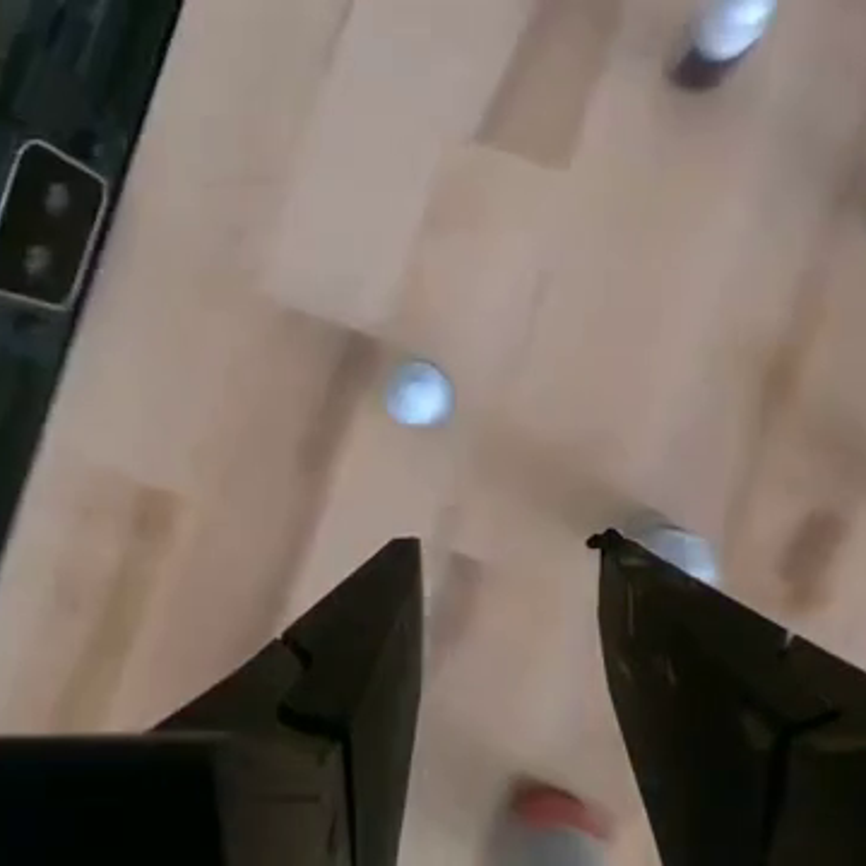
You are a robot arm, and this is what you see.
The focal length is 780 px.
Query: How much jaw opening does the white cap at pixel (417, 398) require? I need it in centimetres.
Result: 1.9
